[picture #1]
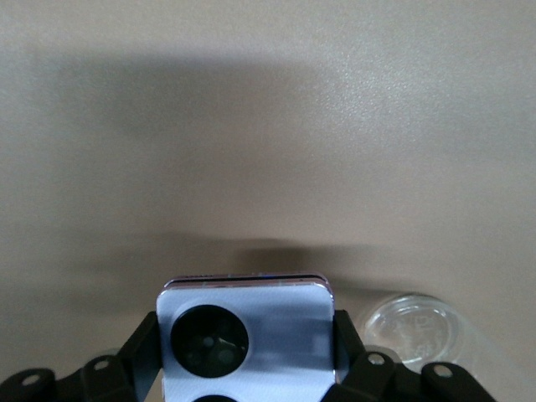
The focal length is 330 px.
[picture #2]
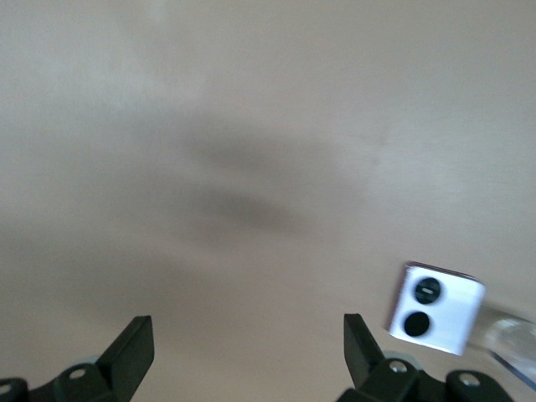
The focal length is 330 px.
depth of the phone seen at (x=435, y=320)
35.2 centimetres
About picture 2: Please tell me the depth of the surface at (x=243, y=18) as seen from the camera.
34.2 centimetres
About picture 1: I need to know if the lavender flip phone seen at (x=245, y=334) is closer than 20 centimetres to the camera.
Yep
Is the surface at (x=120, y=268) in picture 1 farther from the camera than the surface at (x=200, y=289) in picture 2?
Nope
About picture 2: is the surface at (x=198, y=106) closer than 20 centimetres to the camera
Nope
